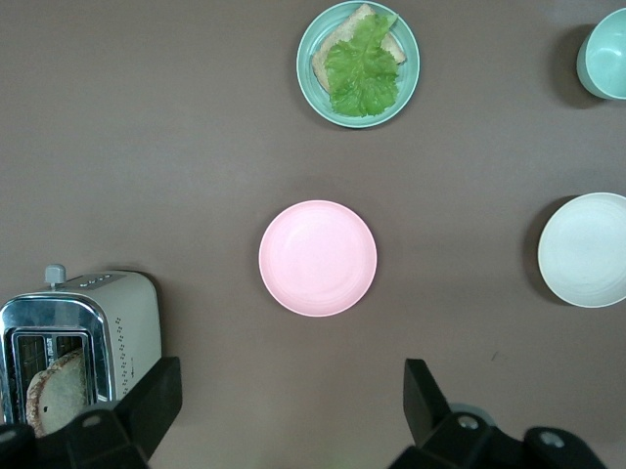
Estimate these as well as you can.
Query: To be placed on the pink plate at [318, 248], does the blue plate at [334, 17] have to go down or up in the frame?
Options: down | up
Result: down
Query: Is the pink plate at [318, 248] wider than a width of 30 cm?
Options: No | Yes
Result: No
